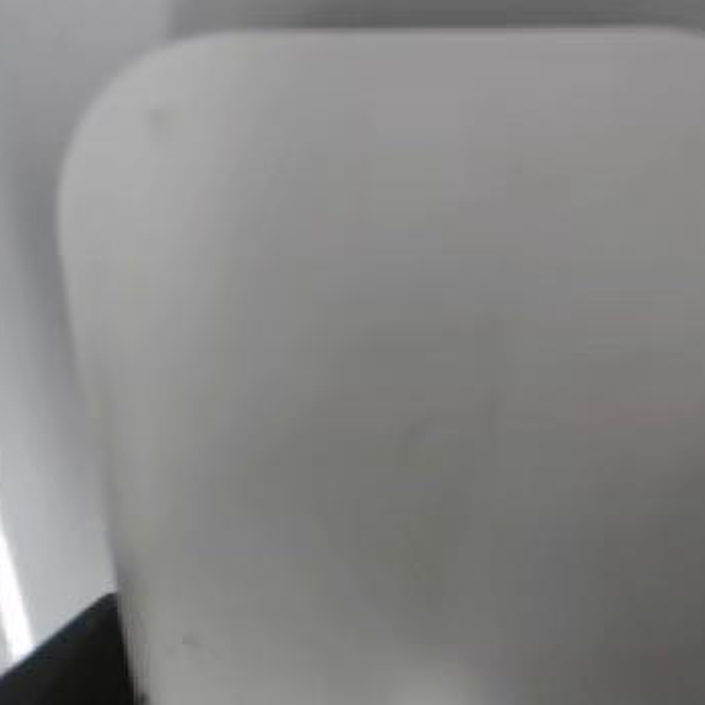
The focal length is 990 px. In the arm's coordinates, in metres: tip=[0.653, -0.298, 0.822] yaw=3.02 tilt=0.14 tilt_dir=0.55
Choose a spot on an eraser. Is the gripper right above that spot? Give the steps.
Eraser: at (442, 503)
Where the gripper would land: (436, 653)
Gap right in the picture: about 0.002 m
Gap up in the picture: about 0.031 m
Picture right, in the arm's axes = (cos(yaw), sin(yaw)) = (cos(3.02), sin(3.02)) = (-0.993, 0.121)
Picture up, in the arm's axes = (-sin(yaw), cos(yaw)) = (-0.121, -0.993)
Move = gap right * picture right + gap up * picture up = 0.002 * (-0.993, 0.121) + 0.031 * (-0.121, -0.993) = (-0.006, -0.031) m
Target = tip + move = (0.653, -0.298) + (-0.006, -0.031) = (0.647, -0.329) m
Length of the move = sqrt((-0.006)^2 + (-0.031)^2) = 0.032 m
Lined up (within 0.02 m)? 0.032 >= 0.02, so no
